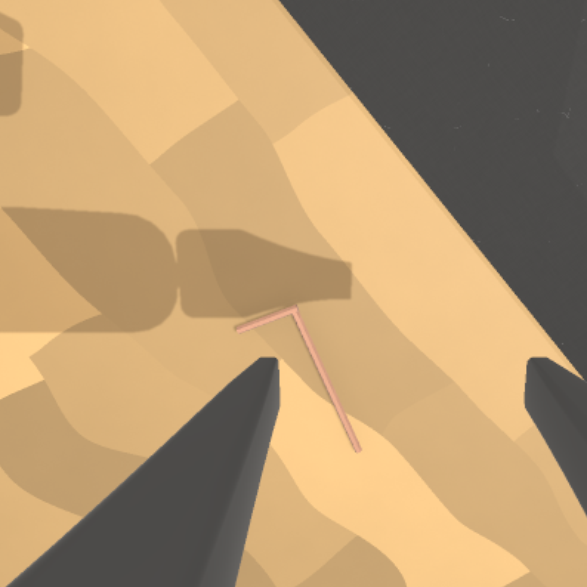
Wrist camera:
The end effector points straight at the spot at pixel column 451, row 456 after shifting 1 inch to the right and 3 inches down.
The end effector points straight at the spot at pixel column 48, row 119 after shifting 5 inches to the left and 3 inches up.
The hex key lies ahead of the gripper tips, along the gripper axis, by 3 inches.
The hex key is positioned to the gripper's left.
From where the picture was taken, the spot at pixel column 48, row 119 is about 8 inches away.
